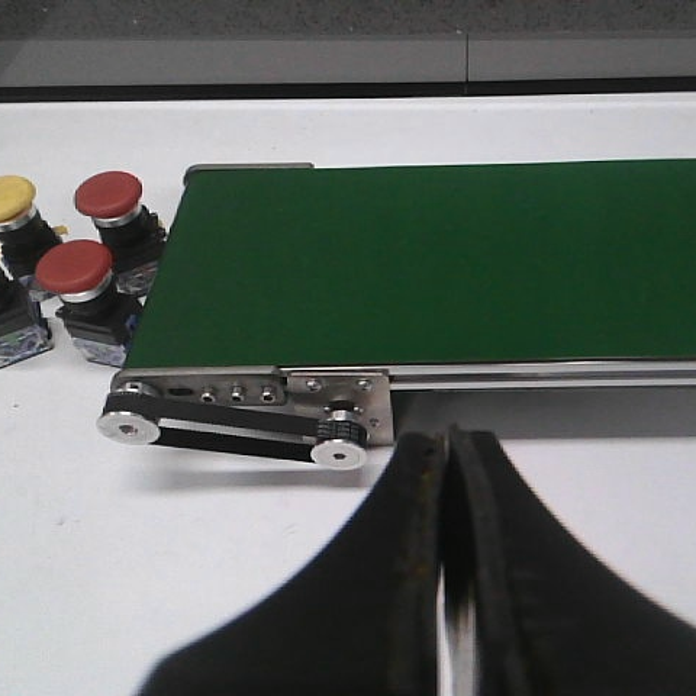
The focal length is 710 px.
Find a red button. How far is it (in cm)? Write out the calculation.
Location: (108, 195)
Edges: (76, 195), (141, 195)
Span in pixels = 141 − 76 = 65 px
Actual span ≈ 3.6 cm
Depth = focal length × actual span ÷ span in pixels = 710 × 3.6 ÷ 65 = 39.3 cm
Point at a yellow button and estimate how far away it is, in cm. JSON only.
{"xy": [7, 196], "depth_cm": 41.6}
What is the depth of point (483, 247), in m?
0.394
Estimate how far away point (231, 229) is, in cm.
40.5
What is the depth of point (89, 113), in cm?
59.8
